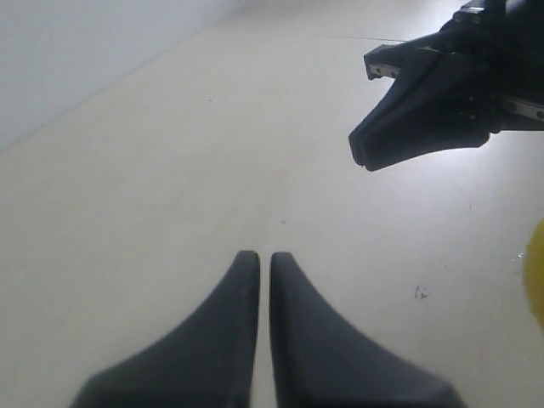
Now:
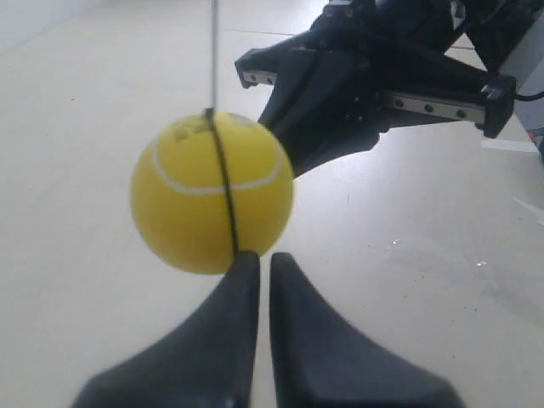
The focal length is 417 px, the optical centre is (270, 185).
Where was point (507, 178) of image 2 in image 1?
out of view
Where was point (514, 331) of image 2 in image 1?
out of view
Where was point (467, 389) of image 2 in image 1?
out of view
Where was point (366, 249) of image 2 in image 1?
[489, 259]
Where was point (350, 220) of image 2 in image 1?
[472, 229]
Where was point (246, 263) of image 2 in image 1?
on the gripper
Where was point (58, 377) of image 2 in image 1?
hidden
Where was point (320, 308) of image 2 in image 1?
on the gripper
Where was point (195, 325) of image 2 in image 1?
on the gripper
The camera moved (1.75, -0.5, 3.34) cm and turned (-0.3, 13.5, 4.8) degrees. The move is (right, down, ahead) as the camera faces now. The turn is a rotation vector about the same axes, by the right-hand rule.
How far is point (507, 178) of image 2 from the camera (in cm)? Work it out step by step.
Same point in image 1: out of view, so can't triangulate
Depth by eye ≈ 37.8 cm
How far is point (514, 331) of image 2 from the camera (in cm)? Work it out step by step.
Same point in image 1: out of view, so can't triangulate
Depth by eye ≈ 26.2 cm
